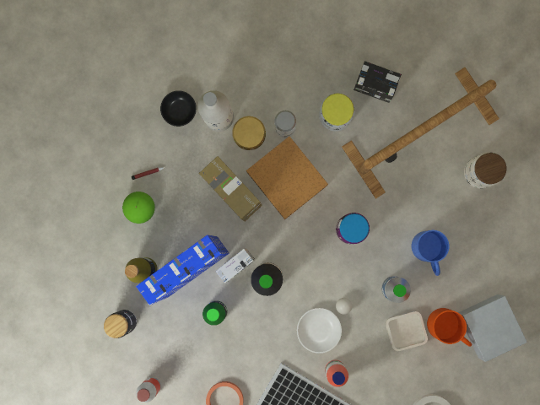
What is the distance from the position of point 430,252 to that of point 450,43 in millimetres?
543

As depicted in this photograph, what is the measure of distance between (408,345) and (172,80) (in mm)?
911

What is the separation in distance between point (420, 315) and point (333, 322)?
0.722 feet

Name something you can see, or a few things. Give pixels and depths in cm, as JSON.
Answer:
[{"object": "jar", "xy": [353, 228], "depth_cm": 228.2}, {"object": "bottle", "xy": [215, 110], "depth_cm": 220.1}]

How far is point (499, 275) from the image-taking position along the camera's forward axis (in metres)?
2.400

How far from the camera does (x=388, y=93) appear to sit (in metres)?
2.329

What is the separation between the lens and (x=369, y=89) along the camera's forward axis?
2350 mm

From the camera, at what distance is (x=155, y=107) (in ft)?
7.988

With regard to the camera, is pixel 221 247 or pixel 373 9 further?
pixel 373 9

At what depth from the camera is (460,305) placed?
7.867 ft

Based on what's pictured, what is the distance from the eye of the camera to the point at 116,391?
2401 millimetres

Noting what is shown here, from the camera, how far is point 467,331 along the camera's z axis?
235.7cm

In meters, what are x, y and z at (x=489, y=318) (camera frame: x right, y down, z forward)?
(0.540, 0.285, 2.312)

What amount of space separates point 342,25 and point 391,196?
460 millimetres

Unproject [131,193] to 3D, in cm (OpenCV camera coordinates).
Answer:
(-35.1, -2.2, 237.5)

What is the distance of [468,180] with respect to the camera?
2.384m
